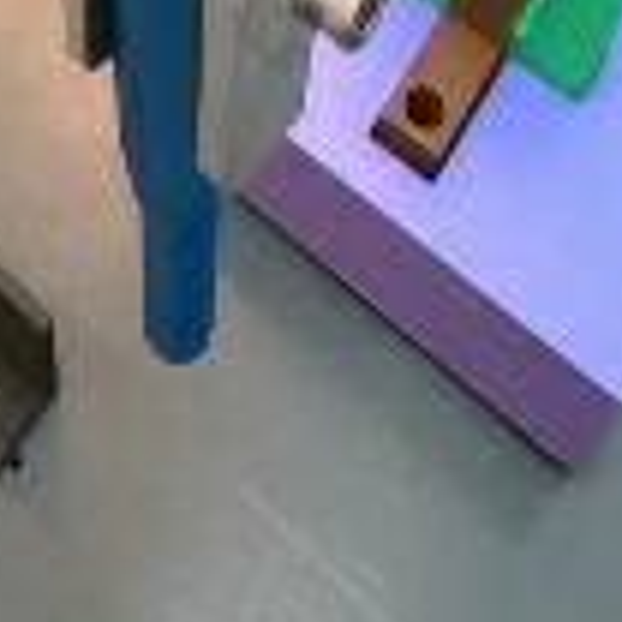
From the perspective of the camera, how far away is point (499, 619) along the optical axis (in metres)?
0.407

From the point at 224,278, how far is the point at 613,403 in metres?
0.171

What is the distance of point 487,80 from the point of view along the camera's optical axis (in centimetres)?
44.3

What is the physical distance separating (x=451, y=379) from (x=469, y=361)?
18mm

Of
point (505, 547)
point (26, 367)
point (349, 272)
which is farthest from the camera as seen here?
point (349, 272)

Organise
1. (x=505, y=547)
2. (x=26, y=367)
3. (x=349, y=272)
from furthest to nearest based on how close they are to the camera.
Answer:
(x=349, y=272), (x=505, y=547), (x=26, y=367)

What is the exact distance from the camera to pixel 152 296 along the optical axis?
0.597ft

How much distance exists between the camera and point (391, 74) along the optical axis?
445mm

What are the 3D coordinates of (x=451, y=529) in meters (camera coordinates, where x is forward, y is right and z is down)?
(0.419, 0.058, 0.070)

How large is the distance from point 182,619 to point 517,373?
0.161 m

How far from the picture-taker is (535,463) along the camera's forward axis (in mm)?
439

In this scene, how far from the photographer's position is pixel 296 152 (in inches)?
16.67

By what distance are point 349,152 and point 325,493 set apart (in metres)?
0.112

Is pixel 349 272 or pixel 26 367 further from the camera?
pixel 349 272

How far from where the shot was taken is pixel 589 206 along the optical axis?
0.432 m

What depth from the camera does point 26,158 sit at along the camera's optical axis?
456 mm

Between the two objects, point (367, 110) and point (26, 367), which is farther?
point (367, 110)

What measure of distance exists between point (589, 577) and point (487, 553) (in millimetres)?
42

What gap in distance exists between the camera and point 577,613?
0.415 metres

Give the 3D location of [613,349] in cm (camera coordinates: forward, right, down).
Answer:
(40.4, 11.8, 1.1)

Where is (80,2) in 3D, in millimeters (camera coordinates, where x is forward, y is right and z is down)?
(138, -35, -35)

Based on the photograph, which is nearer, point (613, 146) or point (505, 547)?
point (505, 547)

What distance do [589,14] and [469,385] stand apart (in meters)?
0.131
